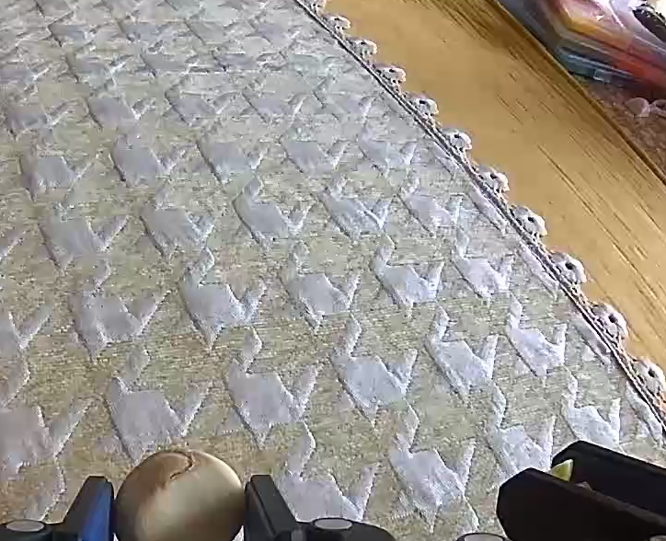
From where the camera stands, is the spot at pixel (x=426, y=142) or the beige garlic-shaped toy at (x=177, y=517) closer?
beige garlic-shaped toy at (x=177, y=517)
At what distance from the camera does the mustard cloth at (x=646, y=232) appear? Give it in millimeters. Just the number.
409
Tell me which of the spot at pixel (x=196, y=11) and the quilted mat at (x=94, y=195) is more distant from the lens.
spot at pixel (x=196, y=11)
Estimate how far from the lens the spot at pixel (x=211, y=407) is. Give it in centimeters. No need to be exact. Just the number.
24
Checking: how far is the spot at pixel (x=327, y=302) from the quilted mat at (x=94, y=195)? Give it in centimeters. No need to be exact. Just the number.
11
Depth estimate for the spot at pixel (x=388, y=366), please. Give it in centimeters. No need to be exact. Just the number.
27
